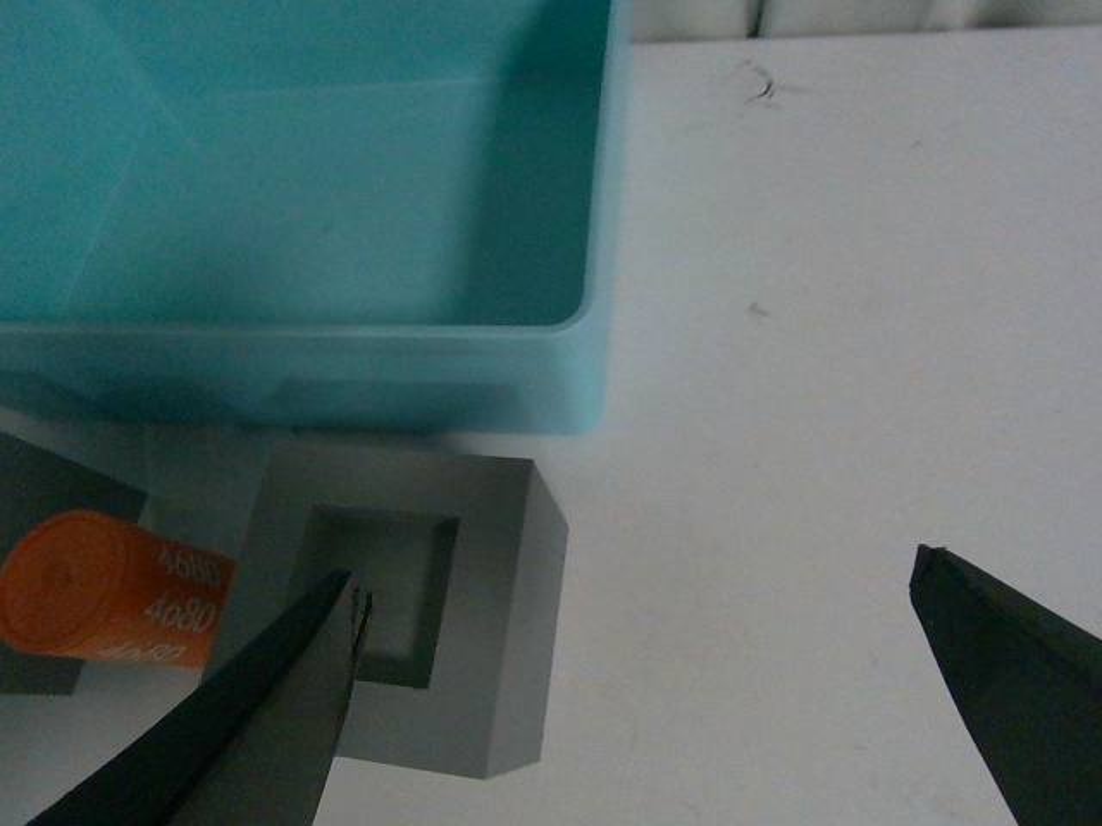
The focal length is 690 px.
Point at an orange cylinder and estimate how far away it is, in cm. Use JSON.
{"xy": [93, 585], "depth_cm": 21.6}
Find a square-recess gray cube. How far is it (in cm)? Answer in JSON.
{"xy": [453, 541], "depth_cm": 20.9}
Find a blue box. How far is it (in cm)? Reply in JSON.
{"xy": [319, 214], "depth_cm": 37.6}
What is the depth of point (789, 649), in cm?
25.4
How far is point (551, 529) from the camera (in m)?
0.250
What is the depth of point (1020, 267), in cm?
30.1
